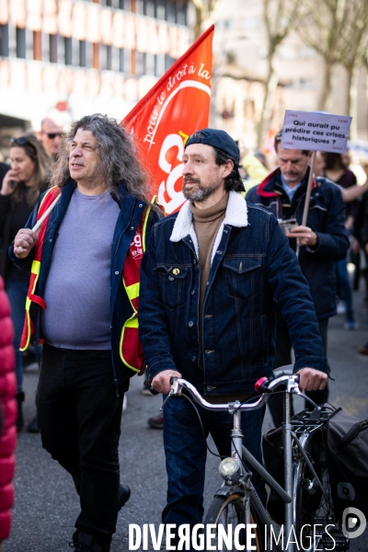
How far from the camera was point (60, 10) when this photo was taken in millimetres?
40500

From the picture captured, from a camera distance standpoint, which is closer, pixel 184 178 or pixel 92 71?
pixel 184 178

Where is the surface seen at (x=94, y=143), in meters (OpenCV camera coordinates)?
(-0.43, -0.63, 4.40)

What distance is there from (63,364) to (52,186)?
3.22 feet

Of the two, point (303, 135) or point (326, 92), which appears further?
point (326, 92)

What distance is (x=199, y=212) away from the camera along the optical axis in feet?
13.0

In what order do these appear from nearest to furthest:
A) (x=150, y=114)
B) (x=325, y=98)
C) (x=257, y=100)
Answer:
(x=150, y=114) → (x=325, y=98) → (x=257, y=100)

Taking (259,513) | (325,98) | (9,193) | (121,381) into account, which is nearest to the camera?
(259,513)

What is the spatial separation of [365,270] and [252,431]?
771 cm

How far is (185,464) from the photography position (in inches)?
152

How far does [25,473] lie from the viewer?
19.2 feet

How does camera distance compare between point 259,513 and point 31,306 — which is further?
point 31,306

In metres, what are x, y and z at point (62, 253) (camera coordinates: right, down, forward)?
(-0.58, -0.11, 4.36)

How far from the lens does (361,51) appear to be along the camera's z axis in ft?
139

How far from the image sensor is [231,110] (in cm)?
6406

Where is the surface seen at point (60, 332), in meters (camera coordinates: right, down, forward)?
(-0.58, 0.27, 4.34)

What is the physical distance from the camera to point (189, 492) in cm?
384

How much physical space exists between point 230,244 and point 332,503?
4.29ft

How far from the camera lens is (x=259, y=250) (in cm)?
391

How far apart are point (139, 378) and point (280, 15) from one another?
2826 centimetres

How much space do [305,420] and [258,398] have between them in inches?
27.8

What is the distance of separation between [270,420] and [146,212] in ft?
10.5

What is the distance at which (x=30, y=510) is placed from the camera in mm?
5207
